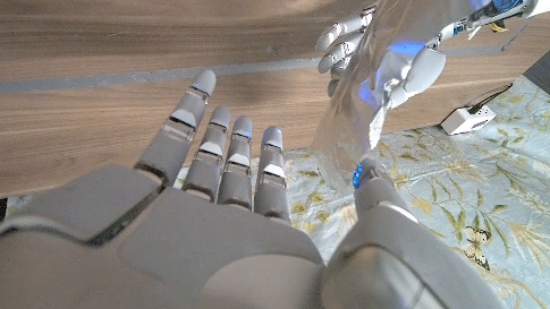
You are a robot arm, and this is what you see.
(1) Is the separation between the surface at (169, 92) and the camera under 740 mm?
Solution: yes
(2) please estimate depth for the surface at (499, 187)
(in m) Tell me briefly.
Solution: Seen from the camera, the surface at (499, 187) lies at a depth of 0.676 m.
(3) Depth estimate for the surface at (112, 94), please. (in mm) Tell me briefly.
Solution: The surface at (112, 94) sits 375 mm from the camera.
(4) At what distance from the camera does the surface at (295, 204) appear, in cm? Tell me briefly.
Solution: Along the camera's viewing axis, the surface at (295, 204) is 57.6 cm out.
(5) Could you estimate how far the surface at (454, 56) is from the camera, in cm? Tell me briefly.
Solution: The depth of the surface at (454, 56) is 60.9 cm.
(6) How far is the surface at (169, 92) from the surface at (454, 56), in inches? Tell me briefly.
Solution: The 3D distance between the surface at (169, 92) and the surface at (454, 56) comes to 25.0 in.
